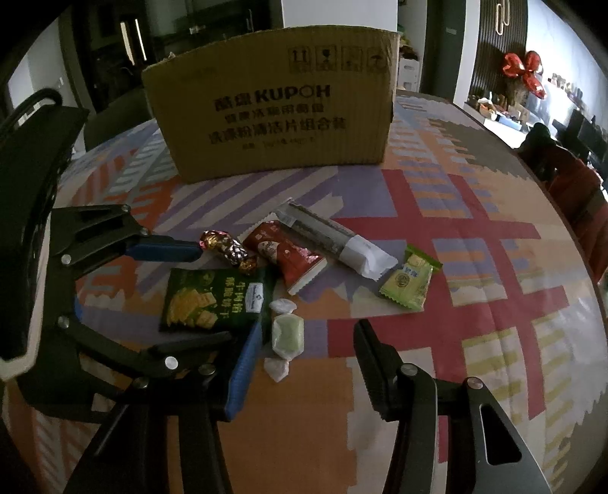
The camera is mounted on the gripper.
**Question:** What depth does the camera see the patterned cloth @ (436, 236) at (cm)? Return JSON.
**Answer:** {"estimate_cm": 18.0}

**Question:** Which is at a greater distance from the camera, the spot at pixel (448, 266) or the spot at pixel (145, 151)? Return JSON.
**Answer:** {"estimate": "spot at pixel (145, 151)"}

**Question:** In terms of distance to the camera, which is greater: the spot at pixel (108, 311) or the spot at pixel (485, 188)? Return JSON.
**Answer:** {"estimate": "spot at pixel (485, 188)"}

